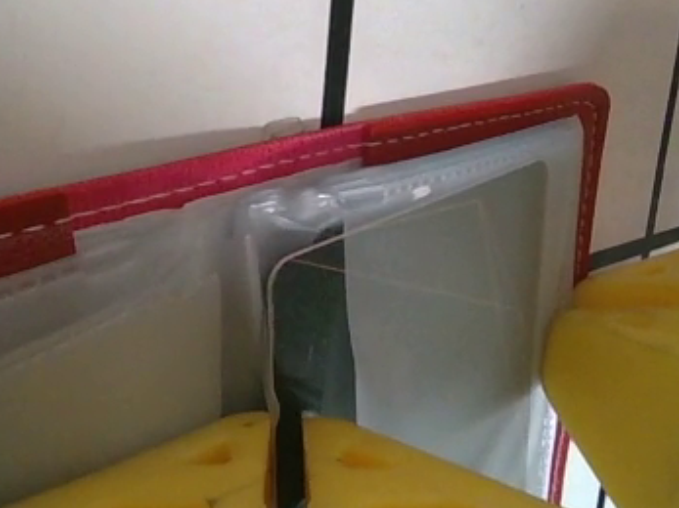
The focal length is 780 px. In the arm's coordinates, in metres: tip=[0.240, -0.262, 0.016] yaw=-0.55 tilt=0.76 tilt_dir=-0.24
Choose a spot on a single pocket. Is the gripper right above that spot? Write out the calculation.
Single pocket: pixel (312, 327)
Where the gripper would land: (261, 437)
Gap right in the picture ~ 0.007 m
Gap up in the picture ~ 0.013 m
Picture right, in the arm's axes = (cos(yaw), sin(yaw)) = (cos(-0.55), sin(-0.55)) = (0.853, -0.523)
Picture up, in the arm's axes = (-sin(yaw), cos(yaw)) = (0.523, 0.853)
Move = gap right * picture right + gap up * picture up = 0.007 * (0.853, -0.523) + 0.013 * (0.523, 0.853) = (0.013, 0.007) m
Target = tip + move = (0.240, -0.262) + (0.013, 0.007) = (0.253, -0.255) m
Distance to move = sqrt(0.013**2 + 0.007**2) = 0.015 m
Lined up (within 0.02 m)? 0.015 < 0.02, so yes
